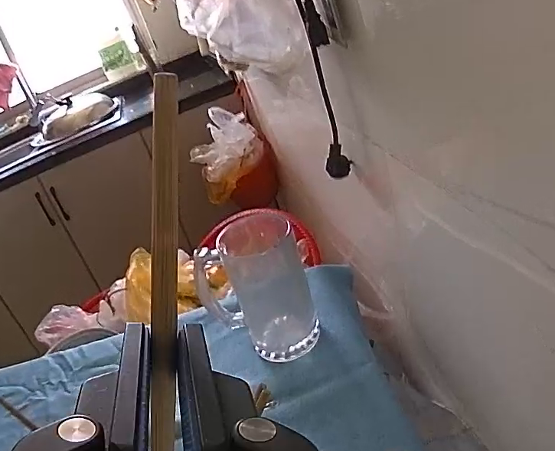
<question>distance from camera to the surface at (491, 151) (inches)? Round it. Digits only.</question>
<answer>14</answer>
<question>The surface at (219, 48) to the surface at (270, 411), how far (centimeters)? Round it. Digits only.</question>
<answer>47</answer>
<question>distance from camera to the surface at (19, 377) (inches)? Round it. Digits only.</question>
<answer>23</answer>
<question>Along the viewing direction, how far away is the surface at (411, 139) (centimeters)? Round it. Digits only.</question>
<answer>48</answer>
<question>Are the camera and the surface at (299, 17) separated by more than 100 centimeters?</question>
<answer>No</answer>
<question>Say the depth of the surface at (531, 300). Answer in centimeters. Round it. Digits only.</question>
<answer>35</answer>
